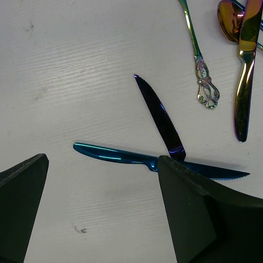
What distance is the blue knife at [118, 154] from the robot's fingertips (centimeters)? 12.3
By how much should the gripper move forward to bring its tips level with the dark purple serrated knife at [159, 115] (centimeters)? 10.4
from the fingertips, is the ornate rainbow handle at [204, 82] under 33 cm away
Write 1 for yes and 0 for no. 1
